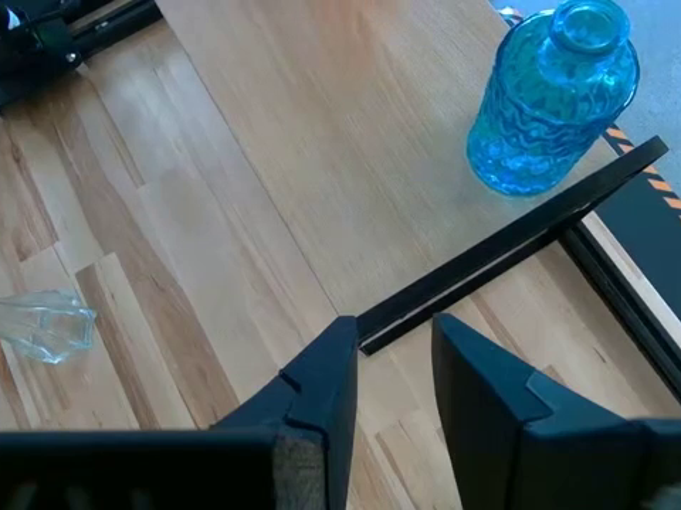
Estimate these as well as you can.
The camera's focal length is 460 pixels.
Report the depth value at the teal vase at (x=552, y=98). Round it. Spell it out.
Nineteen centimetres
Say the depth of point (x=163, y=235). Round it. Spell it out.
Forty-five centimetres
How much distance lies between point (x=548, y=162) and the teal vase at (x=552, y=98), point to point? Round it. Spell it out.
Five centimetres
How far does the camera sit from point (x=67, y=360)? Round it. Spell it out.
Forty-three centimetres
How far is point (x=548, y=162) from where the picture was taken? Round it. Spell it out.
Twenty-three centimetres
